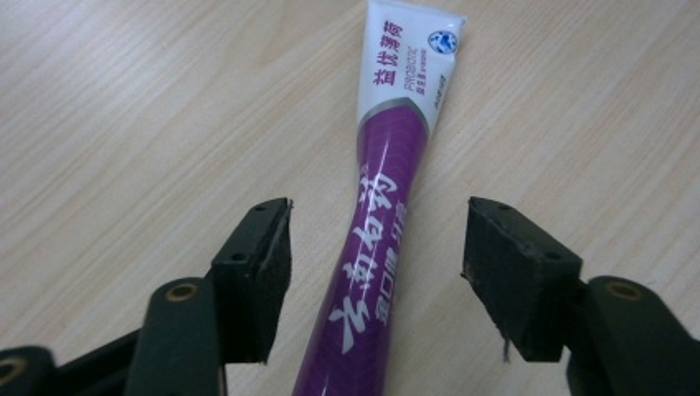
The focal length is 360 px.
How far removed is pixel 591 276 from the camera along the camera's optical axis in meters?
0.129

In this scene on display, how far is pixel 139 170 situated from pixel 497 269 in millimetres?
156

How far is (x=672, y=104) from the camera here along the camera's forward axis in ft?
0.488

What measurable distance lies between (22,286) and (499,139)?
0.210m

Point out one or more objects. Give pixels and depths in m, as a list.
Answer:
- toothpaste tube (382, 248): 0.108 m

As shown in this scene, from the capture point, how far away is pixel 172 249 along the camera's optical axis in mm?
148

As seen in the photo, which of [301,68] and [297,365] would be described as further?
[301,68]

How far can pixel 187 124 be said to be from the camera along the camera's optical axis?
0.169 metres

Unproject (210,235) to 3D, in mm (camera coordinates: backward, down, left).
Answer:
(-149, 15, 58)

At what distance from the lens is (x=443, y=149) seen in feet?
0.499

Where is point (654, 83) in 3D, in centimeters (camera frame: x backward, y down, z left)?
(-15.3, -4.9, -13.1)

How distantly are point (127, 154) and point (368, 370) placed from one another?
14.6 cm

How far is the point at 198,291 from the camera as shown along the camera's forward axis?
67mm

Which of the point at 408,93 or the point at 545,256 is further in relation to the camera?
the point at 408,93

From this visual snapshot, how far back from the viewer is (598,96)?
0.153 m

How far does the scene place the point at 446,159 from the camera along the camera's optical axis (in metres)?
0.150

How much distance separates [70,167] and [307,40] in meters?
0.129

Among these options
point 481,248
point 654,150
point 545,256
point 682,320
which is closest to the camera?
point 545,256
